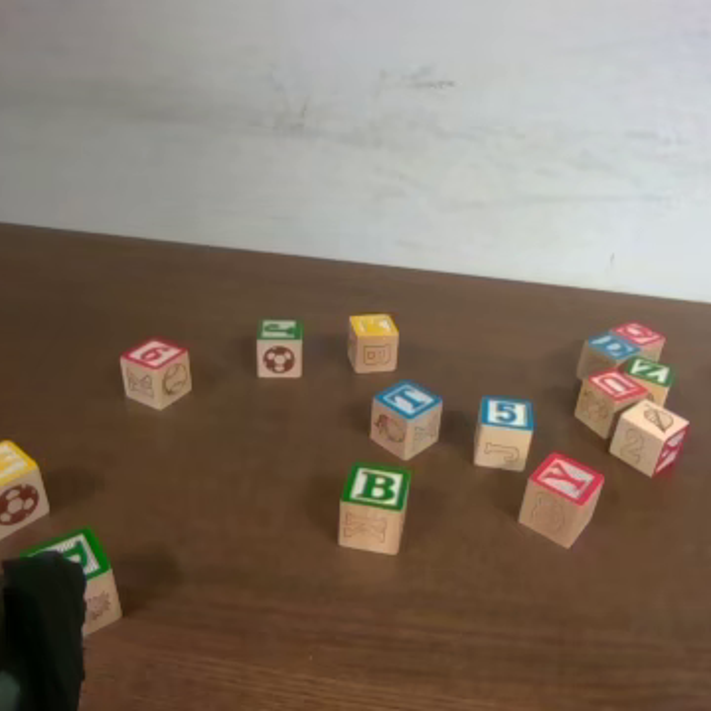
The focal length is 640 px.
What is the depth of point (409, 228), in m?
0.612
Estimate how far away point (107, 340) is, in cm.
47.4
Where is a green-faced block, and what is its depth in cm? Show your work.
Pixel: (380, 482)
Endpoints: (346, 480), (407, 491)
Size in the image = √((407 - 346)² + (491 - 480)²) = 62 px
Physical size ≈ 3.0 cm
Distance = focal length × physical size / size in the image = 640 × 3.0 / 62 = 31.0 cm
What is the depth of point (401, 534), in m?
0.332
